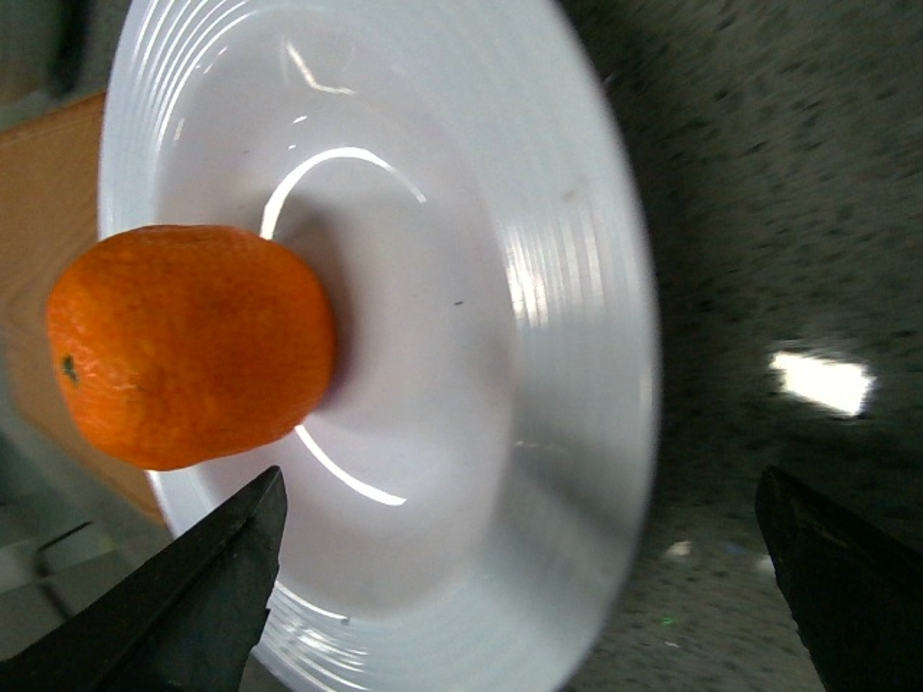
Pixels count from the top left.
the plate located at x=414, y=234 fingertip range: 7.7 cm
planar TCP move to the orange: Left by 7.5 cm and up by 0.3 cm
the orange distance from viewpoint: 14.1 cm
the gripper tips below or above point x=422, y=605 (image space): Above
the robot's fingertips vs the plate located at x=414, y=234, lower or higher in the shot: Lower
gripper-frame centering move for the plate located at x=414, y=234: Left by 2.1 cm and up by 2.1 cm
